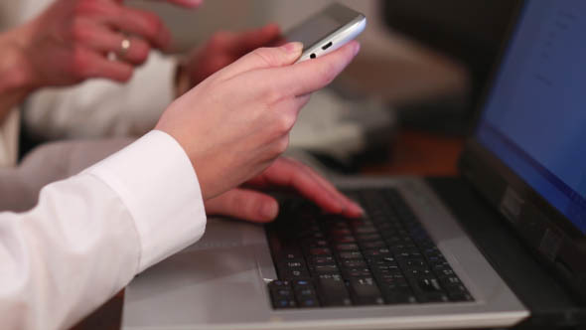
the laptop keyboard depth value - 69.5 cm
direct distance the laptop keyboard at 358,256–the white shirt cuff at 157,194 - 16.3 cm
